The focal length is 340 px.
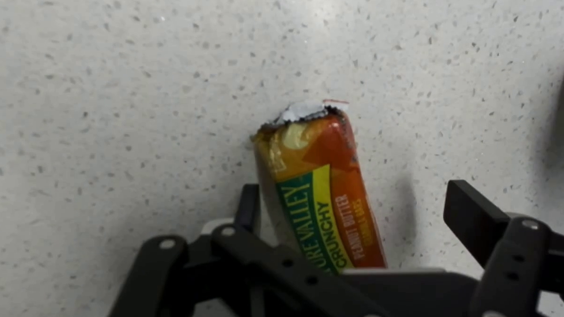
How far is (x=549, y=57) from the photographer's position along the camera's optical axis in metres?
0.175

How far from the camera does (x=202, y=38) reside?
147 millimetres

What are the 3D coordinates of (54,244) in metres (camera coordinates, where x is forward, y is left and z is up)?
(0.165, 0.108, -0.041)

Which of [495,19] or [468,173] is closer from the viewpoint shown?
[495,19]

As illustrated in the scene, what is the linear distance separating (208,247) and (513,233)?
96 mm

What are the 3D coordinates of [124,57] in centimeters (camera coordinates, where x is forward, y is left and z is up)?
(14.5, 6.6, 4.2)

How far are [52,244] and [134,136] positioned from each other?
66mm

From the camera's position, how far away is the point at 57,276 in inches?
6.71

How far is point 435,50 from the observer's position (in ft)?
0.541

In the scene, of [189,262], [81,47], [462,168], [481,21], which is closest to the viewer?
[189,262]

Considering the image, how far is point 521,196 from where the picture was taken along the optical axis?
0.655 feet

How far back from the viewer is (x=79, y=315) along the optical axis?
179 mm

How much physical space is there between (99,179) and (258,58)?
0.091m

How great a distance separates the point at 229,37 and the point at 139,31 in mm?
37

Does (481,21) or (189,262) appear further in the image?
(481,21)

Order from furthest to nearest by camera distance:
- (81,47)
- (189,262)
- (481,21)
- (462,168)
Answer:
(462,168) → (481,21) → (81,47) → (189,262)

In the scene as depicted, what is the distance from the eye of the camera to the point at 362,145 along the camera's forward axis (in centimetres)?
17.4

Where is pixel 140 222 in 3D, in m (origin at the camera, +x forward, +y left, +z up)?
(0.168, 0.069, -0.031)

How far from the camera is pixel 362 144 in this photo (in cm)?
17.4

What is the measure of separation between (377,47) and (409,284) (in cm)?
11.1

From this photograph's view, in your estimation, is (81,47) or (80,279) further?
(80,279)

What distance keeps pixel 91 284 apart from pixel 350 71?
0.543 ft

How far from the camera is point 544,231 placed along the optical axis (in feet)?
0.345
